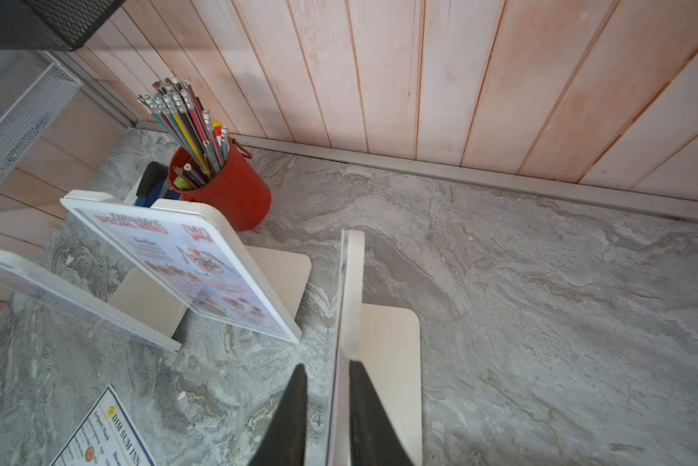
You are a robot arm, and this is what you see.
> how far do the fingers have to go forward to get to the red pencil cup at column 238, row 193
28 centimeters.
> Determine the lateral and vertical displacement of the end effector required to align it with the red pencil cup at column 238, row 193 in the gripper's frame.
Left 13 centimeters / down 3 centimeters.
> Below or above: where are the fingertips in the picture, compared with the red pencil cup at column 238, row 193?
Below.
